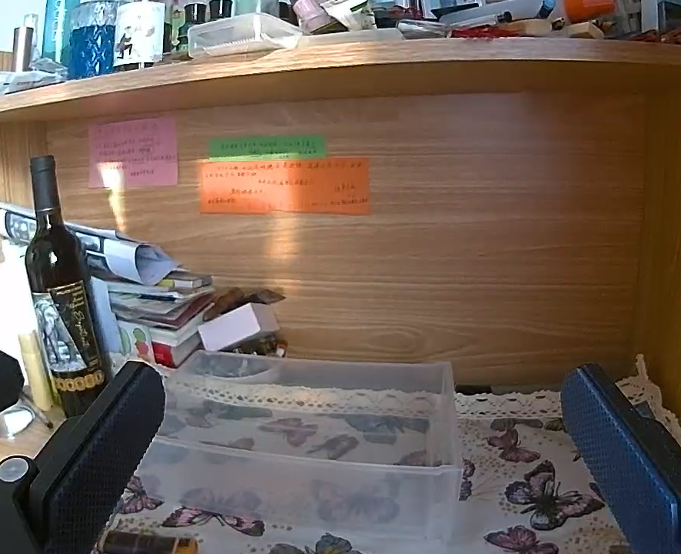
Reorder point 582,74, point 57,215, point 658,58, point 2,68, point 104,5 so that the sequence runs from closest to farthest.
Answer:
point 658,58
point 582,74
point 104,5
point 57,215
point 2,68

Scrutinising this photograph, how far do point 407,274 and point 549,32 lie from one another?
321 mm

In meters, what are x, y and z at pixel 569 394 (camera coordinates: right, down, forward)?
(0.054, 0.029, 0.102)

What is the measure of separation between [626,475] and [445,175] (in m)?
0.447

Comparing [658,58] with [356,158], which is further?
[356,158]

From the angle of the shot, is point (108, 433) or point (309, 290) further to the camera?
point (309, 290)

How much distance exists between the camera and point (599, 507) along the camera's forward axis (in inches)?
11.97

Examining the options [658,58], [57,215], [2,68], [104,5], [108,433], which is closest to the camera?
[108,433]

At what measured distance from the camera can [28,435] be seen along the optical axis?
1.398ft

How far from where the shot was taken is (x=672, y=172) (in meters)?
0.367

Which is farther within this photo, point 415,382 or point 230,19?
point 415,382

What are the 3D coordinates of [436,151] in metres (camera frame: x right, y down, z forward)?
(0.102, -0.133, 0.485)

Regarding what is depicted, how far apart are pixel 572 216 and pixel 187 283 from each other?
1.450 ft

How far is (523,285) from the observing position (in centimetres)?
50.6

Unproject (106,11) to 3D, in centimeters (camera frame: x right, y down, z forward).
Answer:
(-21.4, -23.2, 33.9)

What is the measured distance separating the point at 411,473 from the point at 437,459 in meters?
0.125

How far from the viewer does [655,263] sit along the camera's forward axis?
0.418m

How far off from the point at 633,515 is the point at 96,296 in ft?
1.641

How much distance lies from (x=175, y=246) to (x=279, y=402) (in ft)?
0.779

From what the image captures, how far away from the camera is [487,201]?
1.604ft

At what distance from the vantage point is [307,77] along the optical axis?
0.327m

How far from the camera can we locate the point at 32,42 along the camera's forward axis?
0.378m

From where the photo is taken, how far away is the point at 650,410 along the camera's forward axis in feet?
1.272
